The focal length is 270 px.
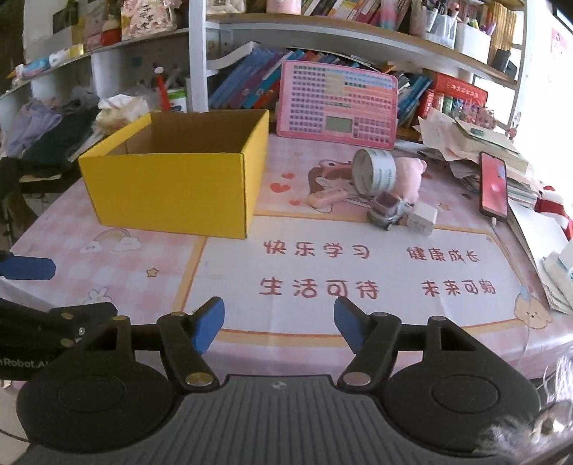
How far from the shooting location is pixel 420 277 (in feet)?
1.00

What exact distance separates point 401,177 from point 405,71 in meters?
0.51

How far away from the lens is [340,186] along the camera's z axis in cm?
46.9

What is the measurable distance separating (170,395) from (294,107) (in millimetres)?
684

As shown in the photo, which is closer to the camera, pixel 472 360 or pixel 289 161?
pixel 472 360

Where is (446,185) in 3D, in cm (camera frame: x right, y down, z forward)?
(38.5, -12.1, 51.6)

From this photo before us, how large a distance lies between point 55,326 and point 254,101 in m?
0.75

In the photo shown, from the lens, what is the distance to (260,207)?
0.40 metres

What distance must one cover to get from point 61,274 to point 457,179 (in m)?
0.82

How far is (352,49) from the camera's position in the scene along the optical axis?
0.69 m

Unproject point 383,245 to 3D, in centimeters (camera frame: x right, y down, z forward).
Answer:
(14.6, 1.0, 34.9)

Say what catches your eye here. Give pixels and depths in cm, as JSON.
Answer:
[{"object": "pink checked tabletop", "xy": [394, 233], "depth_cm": 37.3}]

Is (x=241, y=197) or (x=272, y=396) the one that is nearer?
(x=272, y=396)

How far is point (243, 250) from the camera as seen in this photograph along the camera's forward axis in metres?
0.33

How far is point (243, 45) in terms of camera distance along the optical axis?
0.56 metres

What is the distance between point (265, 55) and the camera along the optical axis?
2.007 ft

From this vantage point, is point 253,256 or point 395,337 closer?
point 395,337

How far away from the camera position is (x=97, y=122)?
0.50m
